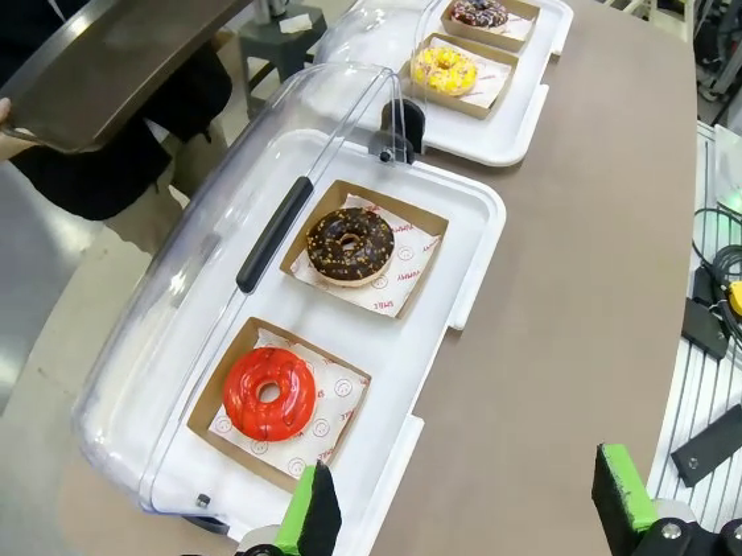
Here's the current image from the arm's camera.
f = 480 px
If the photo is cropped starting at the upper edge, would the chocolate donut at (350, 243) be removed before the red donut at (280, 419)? yes
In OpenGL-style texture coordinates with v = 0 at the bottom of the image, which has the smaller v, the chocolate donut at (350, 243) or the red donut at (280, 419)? the red donut
